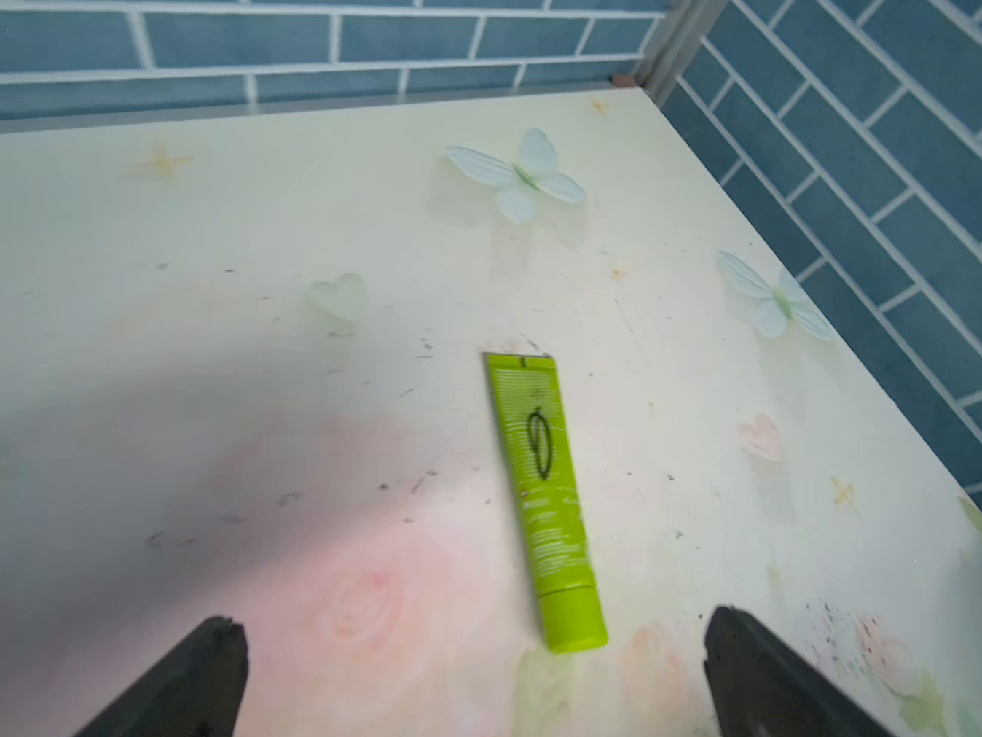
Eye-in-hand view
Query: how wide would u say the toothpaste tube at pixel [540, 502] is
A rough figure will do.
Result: To grasp the toothpaste tube at pixel [540, 502], the gripper must open about 3 cm.
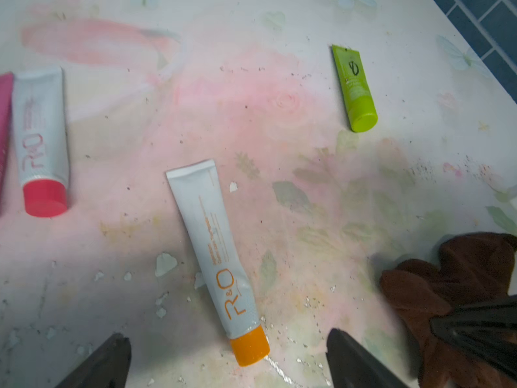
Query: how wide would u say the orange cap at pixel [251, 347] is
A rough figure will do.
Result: To grasp the orange cap at pixel [251, 347], the gripper must open about 3 cm.
